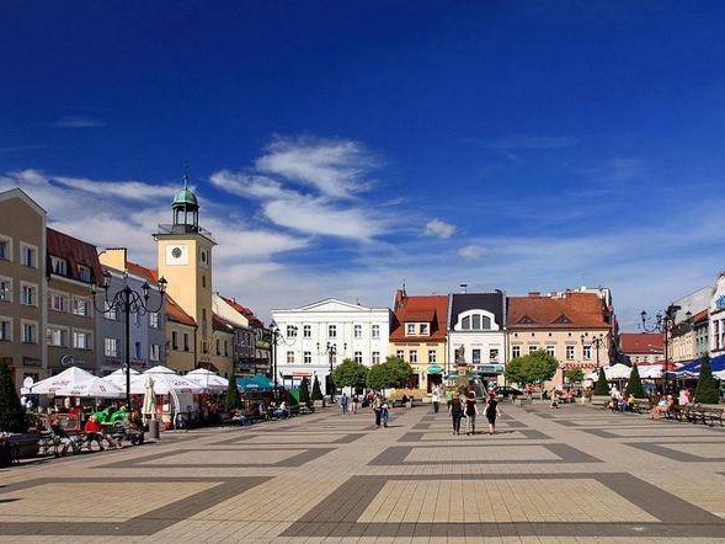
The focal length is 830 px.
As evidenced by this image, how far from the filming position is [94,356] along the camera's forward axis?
173 ft

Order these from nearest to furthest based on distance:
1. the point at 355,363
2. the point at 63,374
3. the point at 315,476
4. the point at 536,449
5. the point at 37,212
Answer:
the point at 315,476 < the point at 536,449 < the point at 63,374 < the point at 37,212 < the point at 355,363

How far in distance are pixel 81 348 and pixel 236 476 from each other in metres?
38.0

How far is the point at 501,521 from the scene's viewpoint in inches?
431

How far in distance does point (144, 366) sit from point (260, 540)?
5049 centimetres

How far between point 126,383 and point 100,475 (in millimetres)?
14332

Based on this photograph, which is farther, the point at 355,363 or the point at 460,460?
the point at 355,363

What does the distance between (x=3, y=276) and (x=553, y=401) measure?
32.9 m

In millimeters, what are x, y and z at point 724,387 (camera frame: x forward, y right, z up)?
(51685, 22728, -7230)

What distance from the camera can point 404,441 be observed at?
25.4 m

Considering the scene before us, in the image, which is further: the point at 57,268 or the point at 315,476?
the point at 57,268

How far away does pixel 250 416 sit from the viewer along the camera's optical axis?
39.9 meters

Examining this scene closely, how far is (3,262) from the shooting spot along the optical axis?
143 feet

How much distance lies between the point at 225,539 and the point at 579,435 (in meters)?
18.2

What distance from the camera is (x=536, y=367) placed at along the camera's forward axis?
69321 millimetres

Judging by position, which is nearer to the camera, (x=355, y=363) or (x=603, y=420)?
(x=603, y=420)

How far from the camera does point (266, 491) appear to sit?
14.4 metres

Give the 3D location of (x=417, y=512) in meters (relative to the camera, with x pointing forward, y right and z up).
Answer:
(11.76, 0.79, -3.42)

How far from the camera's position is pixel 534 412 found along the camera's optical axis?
45.0 meters

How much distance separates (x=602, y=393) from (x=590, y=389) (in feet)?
30.9

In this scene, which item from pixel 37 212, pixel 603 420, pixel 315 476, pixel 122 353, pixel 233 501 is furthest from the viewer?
pixel 122 353

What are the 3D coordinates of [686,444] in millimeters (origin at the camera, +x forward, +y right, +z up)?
(21659, 8515, -4550)

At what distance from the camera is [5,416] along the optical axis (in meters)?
22.7
